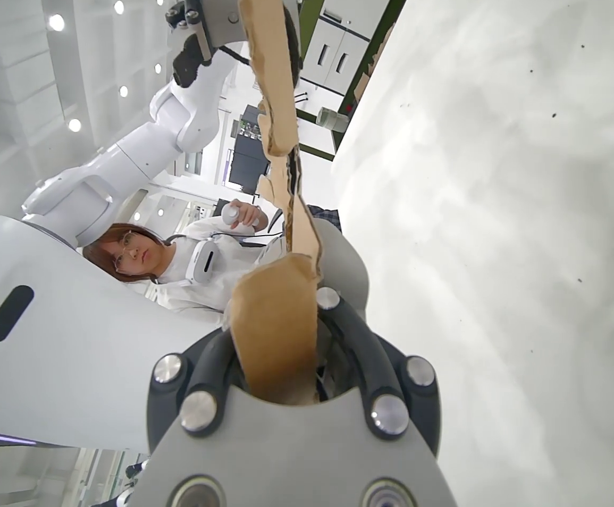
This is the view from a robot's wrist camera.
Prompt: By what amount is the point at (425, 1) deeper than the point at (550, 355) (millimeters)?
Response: 188 millimetres

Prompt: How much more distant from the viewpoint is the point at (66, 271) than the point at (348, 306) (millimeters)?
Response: 237 millimetres

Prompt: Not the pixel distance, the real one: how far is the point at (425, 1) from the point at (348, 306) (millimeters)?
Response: 519 millimetres

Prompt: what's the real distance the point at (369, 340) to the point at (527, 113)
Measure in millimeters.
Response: 245 millimetres

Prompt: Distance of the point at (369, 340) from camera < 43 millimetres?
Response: no

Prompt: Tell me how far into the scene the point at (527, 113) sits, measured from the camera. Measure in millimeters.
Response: 191 millimetres

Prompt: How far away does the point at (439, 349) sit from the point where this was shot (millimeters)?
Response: 250 millimetres

